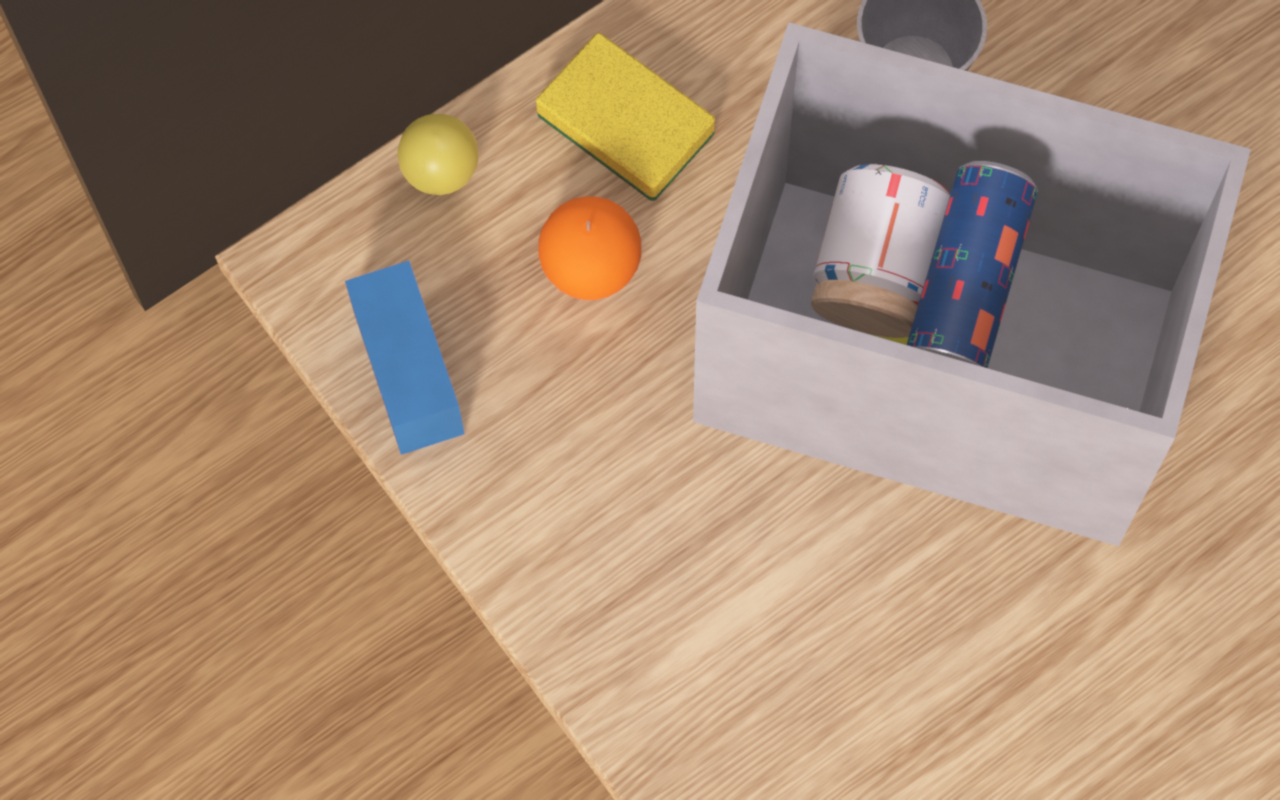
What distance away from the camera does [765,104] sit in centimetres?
174.3

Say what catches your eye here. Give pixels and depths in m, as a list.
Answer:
- can (974,262): 1.736 m
- block (405,357): 1.861 m

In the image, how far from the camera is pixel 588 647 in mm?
1850

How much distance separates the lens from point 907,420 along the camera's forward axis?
1775 mm

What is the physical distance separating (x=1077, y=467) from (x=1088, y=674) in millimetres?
163

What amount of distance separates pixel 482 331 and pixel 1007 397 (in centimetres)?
41.4

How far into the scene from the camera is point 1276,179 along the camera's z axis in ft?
6.440

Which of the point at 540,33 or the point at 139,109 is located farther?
the point at 540,33

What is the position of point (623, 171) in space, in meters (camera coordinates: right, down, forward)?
(-0.012, -0.161, 1.951)

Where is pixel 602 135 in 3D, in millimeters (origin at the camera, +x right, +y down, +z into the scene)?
(-26, -186, 1950)

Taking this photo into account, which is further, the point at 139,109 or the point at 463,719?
the point at 463,719

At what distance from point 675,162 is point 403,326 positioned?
9.09 inches

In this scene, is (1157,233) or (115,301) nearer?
(1157,233)

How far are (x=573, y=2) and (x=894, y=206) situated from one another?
1021mm

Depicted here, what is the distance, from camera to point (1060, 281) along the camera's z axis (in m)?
1.934

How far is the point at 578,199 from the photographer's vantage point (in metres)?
1.903

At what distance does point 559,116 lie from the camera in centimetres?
195.6

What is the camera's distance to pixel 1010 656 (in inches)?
72.66
